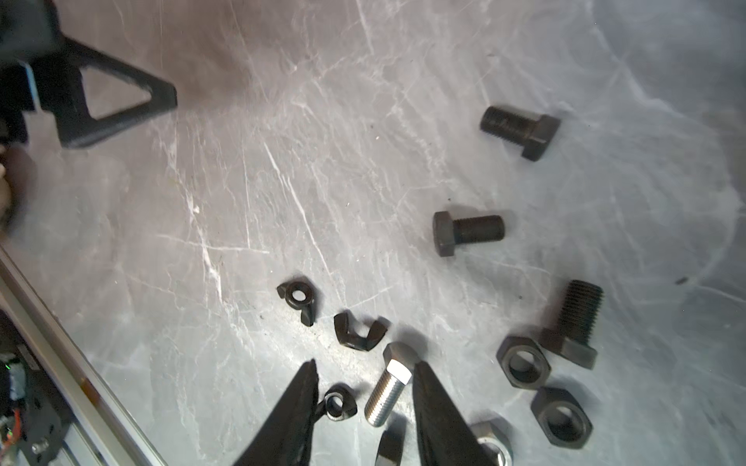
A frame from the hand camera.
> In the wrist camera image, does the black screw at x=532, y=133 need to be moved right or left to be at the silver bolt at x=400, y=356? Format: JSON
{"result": "left"}
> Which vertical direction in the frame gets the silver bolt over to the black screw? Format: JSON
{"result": "up"}
